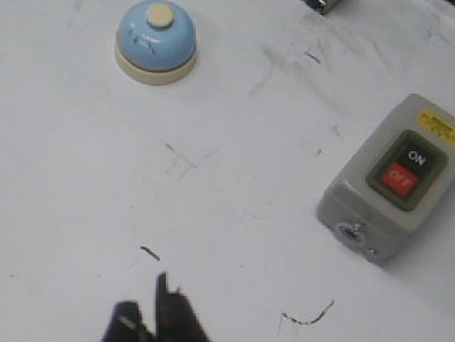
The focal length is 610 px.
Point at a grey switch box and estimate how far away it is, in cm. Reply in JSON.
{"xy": [402, 171], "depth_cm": 37.8}
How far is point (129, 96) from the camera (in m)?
0.45
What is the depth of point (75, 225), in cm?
40.2
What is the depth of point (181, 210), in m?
0.41
